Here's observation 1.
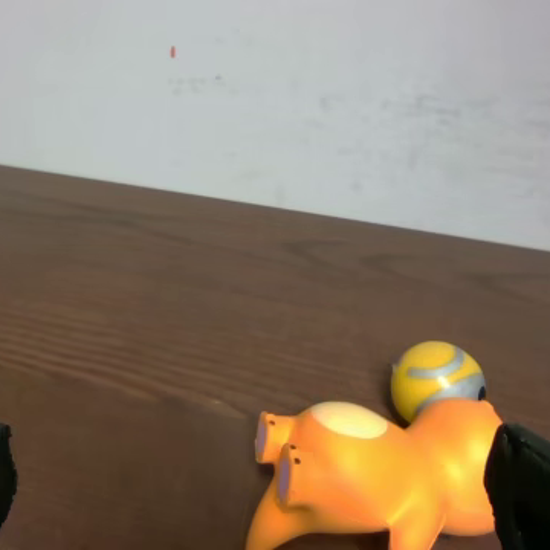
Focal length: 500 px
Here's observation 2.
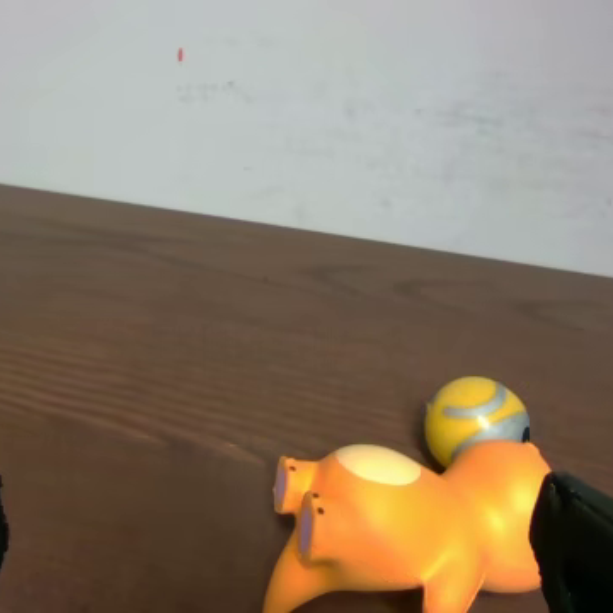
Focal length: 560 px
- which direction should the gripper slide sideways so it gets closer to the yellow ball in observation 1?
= right
